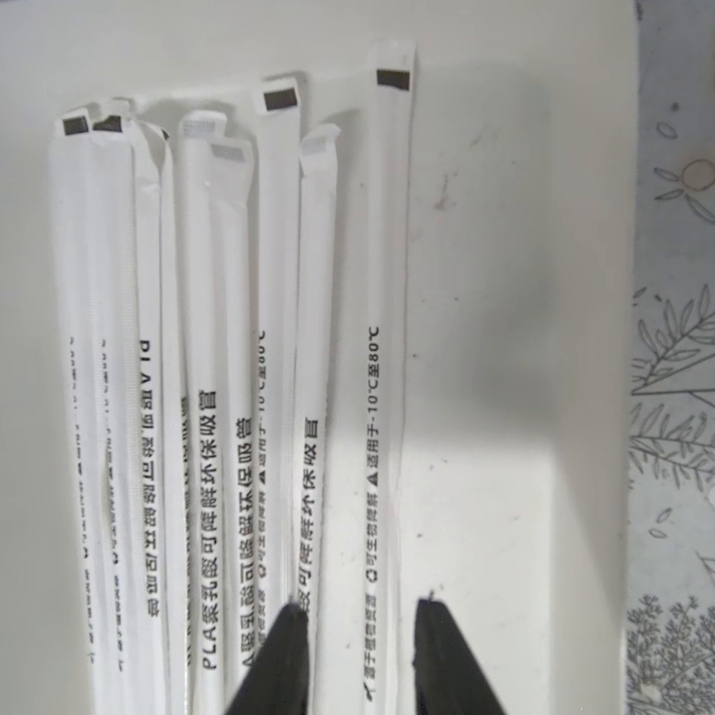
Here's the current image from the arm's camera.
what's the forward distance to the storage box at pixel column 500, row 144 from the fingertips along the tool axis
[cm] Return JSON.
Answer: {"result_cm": 8.7}
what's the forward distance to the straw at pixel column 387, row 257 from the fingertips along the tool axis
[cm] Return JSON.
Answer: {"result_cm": 8.1}
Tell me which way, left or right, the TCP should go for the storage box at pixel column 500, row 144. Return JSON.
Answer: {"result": "right"}
